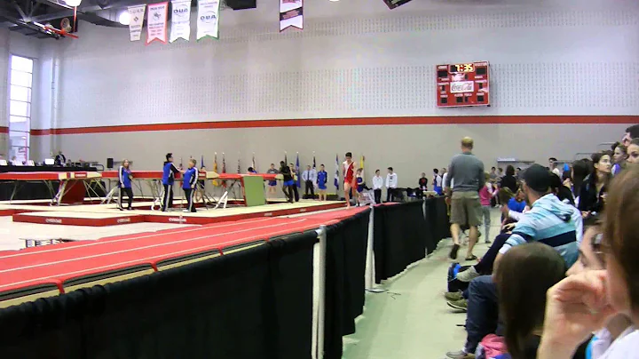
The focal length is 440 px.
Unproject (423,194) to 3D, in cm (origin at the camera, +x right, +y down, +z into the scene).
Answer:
(411, 58, 1745)

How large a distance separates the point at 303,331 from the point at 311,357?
0.79 feet

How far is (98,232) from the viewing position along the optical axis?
7.71 meters

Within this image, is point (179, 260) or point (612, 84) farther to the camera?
point (612, 84)

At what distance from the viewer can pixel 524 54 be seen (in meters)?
18.1

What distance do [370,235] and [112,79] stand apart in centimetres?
2171

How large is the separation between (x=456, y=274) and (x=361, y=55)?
638 inches

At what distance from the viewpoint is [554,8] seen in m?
18.0

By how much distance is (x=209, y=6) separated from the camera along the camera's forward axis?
15406 millimetres

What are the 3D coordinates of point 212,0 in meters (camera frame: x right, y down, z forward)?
(-3.72, -6.22, 15.40)

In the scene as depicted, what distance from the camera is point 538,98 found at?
1788 centimetres

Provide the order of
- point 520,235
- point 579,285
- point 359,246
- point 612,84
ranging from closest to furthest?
1. point 579,285
2. point 520,235
3. point 359,246
4. point 612,84

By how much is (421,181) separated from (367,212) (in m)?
14.0

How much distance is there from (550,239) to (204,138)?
65.0 ft

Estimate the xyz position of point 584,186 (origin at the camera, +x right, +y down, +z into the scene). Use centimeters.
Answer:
(341, 9, 570)

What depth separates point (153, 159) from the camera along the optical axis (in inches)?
865

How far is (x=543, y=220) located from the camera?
3.02 m

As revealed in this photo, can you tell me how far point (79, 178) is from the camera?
12203 mm

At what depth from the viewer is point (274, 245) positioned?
2.07m

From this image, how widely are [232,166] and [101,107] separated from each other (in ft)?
26.7

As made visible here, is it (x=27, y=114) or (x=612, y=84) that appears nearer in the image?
(x=612, y=84)

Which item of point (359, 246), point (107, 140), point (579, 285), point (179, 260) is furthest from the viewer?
point (107, 140)

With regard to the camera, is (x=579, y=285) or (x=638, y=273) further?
(x=579, y=285)
